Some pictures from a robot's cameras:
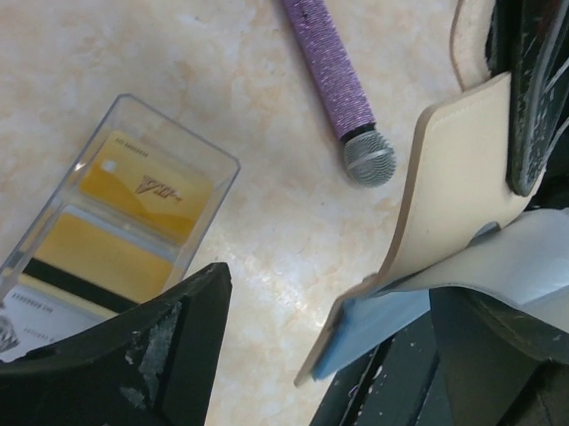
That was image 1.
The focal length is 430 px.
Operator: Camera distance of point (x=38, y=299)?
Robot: 29.8 centimeters
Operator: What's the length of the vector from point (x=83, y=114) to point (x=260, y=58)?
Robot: 17.7 centimeters
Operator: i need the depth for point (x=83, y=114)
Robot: 34.9 centimeters
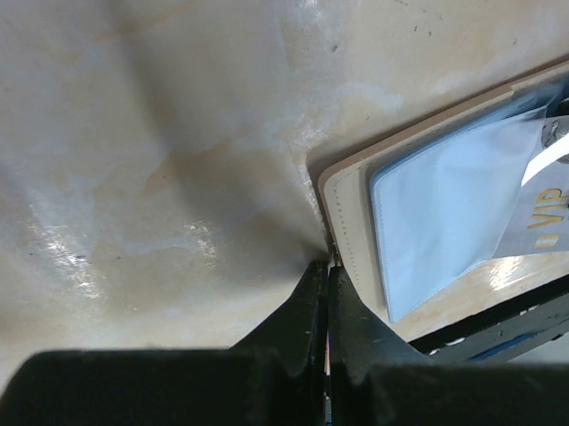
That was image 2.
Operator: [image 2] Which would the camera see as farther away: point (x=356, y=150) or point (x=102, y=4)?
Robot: point (x=356, y=150)
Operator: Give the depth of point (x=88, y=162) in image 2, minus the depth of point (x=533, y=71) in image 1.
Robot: -4.4 centimeters
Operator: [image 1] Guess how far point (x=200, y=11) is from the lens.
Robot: 41.8 centimeters
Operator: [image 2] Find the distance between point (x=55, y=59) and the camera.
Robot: 7.2 centimeters
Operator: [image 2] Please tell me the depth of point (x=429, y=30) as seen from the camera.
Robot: 9.1 centimeters
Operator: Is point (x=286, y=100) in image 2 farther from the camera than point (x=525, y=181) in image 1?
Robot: nope
